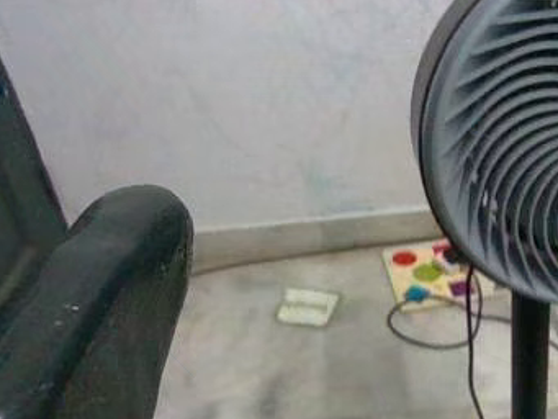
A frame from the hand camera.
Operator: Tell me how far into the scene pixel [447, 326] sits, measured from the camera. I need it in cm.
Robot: It's about 117 cm away.
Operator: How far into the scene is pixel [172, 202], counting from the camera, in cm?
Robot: 10 cm or so.
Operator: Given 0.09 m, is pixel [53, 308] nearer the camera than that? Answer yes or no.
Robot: yes
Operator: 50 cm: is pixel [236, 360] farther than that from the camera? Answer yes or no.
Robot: yes
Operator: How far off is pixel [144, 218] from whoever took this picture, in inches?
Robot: The camera is 3 in from pixel [144, 218].
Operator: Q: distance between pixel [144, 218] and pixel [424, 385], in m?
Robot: About 1.06 m.
